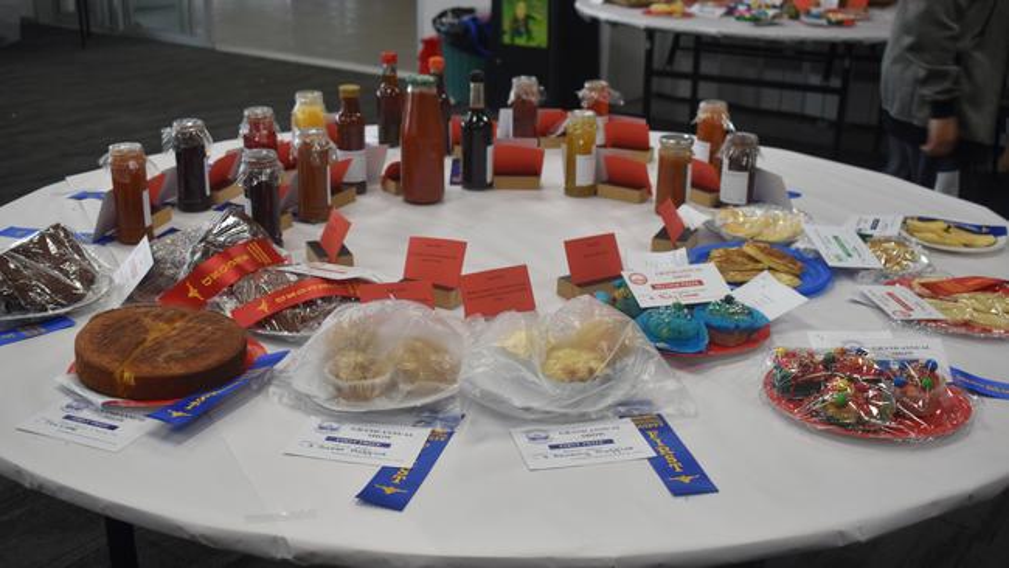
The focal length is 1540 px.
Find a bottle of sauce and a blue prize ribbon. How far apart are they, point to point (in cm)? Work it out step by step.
Bottle of sauce: at (423, 145), depth ~ 259.6 cm
Blue prize ribbon: at (214, 396), depth ~ 180.1 cm
Difference across the image ~ 41.7 cm
Depth difference = 259.6 - 180.1 = 79.5 cm
Straight-line distance = sqrt(difference across the image**2 + depth difference**2) = sqrt(41.7**2 + 79.5**2) = 89.8 cm
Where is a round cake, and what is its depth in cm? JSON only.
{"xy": [159, 353], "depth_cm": 184.5}
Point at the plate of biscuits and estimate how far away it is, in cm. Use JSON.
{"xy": [767, 259], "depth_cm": 223.4}
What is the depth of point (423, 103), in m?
2.57
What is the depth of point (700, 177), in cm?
267.9
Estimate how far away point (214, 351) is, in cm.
185.1
